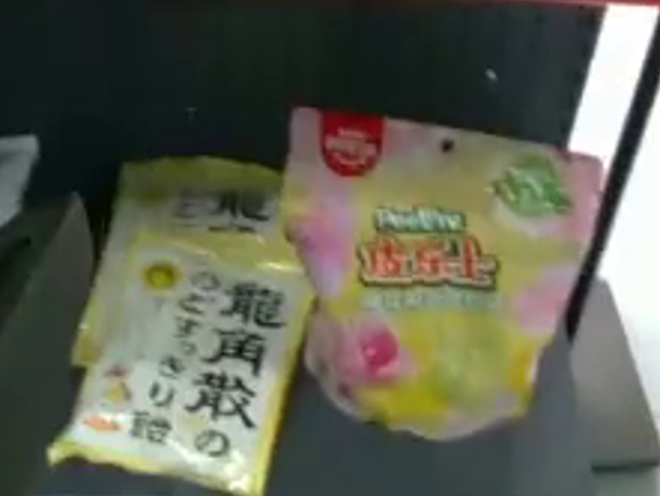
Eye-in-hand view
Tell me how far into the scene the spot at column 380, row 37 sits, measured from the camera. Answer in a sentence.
The z-distance from the camera to the spot at column 380, row 37 is 0.703 metres.
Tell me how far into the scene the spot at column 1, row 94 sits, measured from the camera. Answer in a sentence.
The z-distance from the camera to the spot at column 1, row 94 is 0.742 metres.
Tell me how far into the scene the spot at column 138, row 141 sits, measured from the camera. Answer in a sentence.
The z-distance from the camera to the spot at column 138, row 141 is 0.772 metres.
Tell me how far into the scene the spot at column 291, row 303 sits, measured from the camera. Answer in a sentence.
The z-distance from the camera to the spot at column 291, row 303 is 0.677 metres.
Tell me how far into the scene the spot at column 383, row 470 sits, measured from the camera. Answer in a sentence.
The z-distance from the camera to the spot at column 383, row 470 is 0.615 metres.
